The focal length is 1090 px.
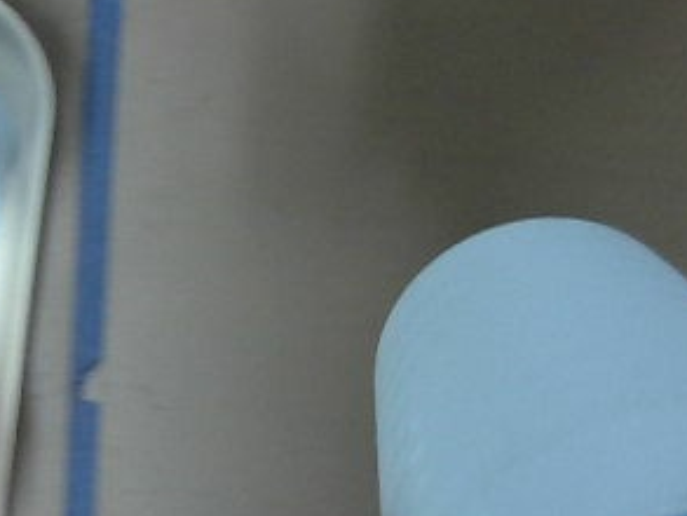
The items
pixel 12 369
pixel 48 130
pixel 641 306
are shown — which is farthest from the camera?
pixel 12 369

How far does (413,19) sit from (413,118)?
0.03 metres

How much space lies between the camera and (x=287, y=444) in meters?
0.38

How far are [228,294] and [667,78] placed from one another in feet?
0.52

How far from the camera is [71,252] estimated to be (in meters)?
0.35

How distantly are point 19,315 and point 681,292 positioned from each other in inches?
9.69

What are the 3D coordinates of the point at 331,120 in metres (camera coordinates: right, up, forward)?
(-0.004, 0.044, 0.348)

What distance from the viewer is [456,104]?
1.147 ft

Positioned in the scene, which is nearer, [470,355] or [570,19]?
[470,355]

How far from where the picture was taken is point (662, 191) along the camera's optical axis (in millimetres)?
362

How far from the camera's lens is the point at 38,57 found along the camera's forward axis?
330mm

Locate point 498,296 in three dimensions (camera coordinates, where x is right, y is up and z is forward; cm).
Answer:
(2.3, -0.6, 16.7)

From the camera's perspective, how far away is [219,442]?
374mm

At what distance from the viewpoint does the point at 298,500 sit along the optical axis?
0.38m

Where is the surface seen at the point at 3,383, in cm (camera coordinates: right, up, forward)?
(-11.3, -4.2, 36.0)

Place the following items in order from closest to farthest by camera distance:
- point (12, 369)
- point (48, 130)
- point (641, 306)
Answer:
point (641, 306) < point (48, 130) < point (12, 369)

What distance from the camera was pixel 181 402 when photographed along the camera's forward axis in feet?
1.21

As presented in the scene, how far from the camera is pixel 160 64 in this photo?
1.105ft

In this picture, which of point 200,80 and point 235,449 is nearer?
point 200,80

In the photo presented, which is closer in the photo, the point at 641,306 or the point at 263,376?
the point at 641,306

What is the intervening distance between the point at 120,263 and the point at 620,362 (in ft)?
0.78

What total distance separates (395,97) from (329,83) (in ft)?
0.07

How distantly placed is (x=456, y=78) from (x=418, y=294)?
17.3 cm
